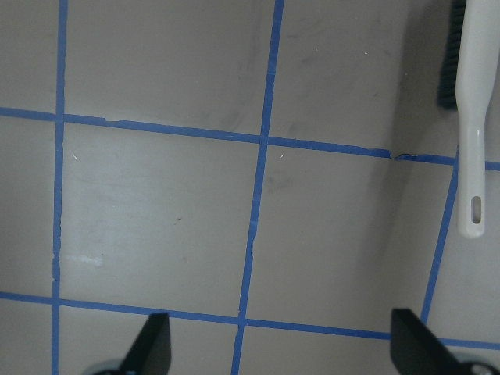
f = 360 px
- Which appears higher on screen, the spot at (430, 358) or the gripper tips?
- the gripper tips
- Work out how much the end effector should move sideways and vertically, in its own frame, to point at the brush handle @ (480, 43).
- 8.4 inches to the right; 7.1 inches up
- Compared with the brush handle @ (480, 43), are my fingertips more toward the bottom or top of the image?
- bottom
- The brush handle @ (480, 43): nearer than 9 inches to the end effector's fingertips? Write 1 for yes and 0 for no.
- 0
